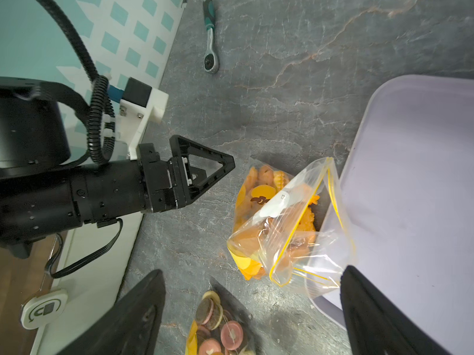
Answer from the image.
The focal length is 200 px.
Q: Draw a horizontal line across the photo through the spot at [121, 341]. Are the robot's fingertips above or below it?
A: Above.
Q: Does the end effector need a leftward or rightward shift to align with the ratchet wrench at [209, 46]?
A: Left.
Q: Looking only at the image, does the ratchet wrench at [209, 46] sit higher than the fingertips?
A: Yes.
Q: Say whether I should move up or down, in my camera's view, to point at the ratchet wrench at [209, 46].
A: Up.
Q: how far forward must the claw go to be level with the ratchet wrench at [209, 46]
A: 0.373 meters.
